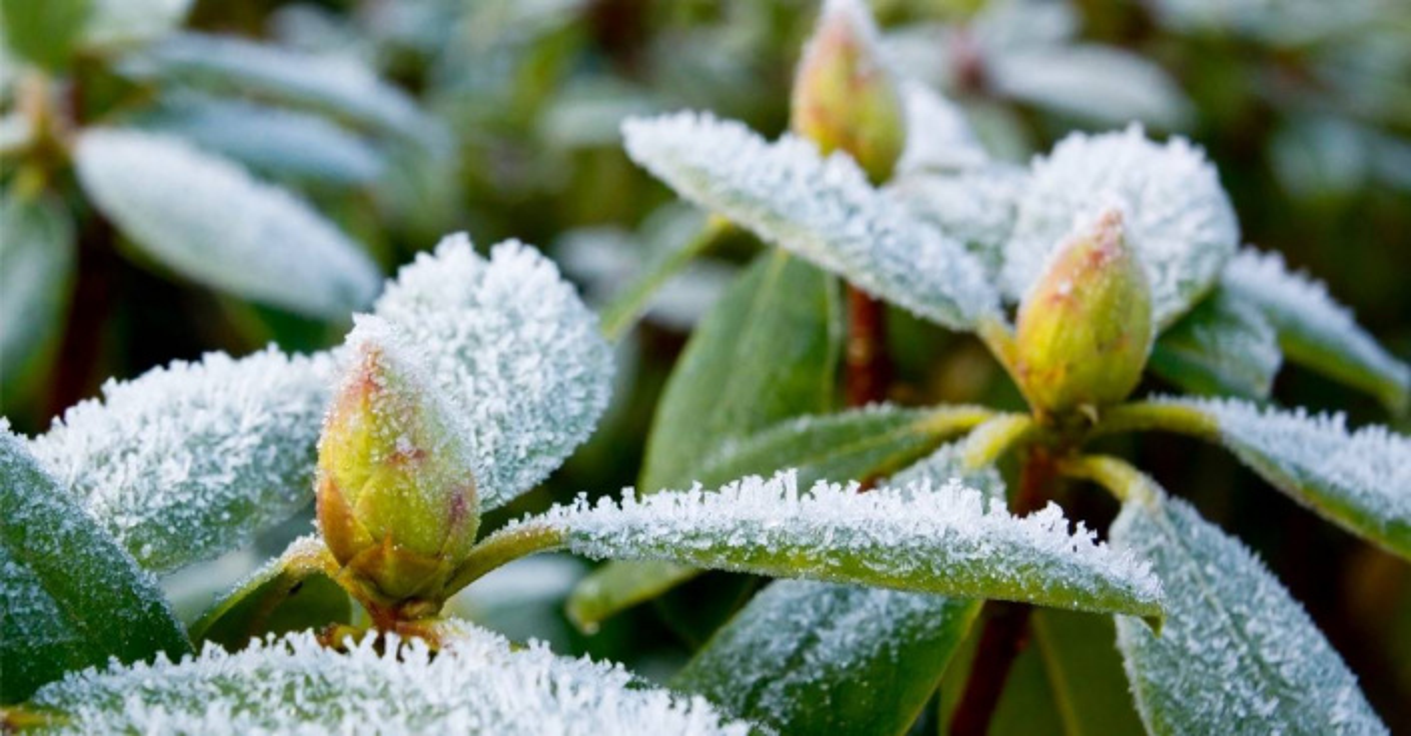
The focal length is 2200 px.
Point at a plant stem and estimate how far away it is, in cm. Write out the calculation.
Pixel: (865, 349)
Edge pixels: (863, 293), (869, 403)
Apparent span = sqrt((869 - 863)^2 + (403 - 293)^2) = 110 px
Real span: about 1.6 cm
Distance from the camera = focal length * real span / apparent span = 2200 * 1.6 / 110 = 32.0 cm
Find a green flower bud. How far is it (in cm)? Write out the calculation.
Pixel: (395, 479)
Edge pixels: (371, 319), (411, 615)
Apparent span = sqrt((411 - 371)^2 + (615 - 319)^2) = 299 px
Real span: about 2.8 cm
Distance from the camera = focal length * real span / apparent span = 2200 * 2.8 / 299 = 20.6 cm
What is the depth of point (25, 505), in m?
0.202
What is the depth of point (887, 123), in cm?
31.0
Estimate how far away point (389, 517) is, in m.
0.209
